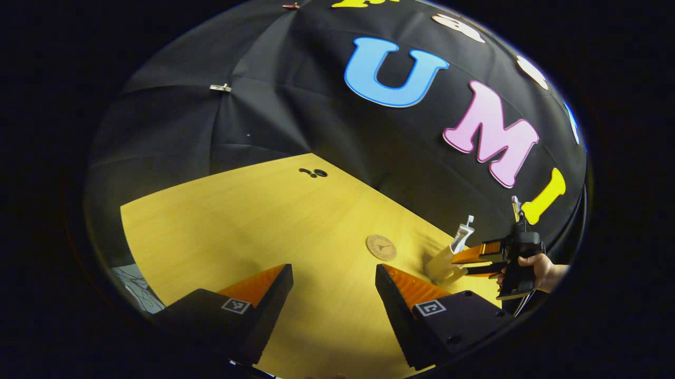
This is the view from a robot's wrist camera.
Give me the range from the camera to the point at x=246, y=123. 58.6cm.
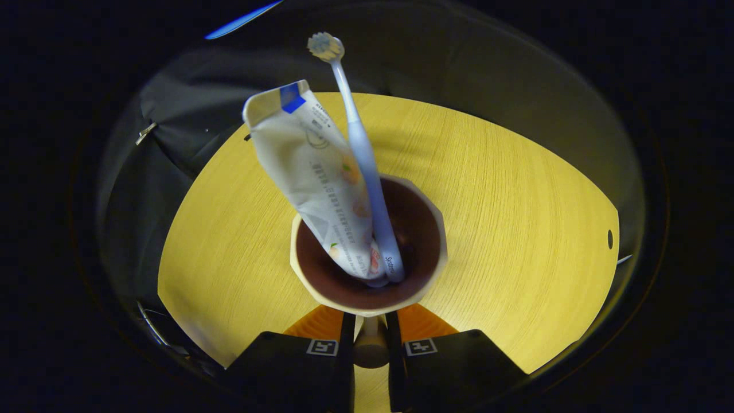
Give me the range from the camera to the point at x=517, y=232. 20.3cm.
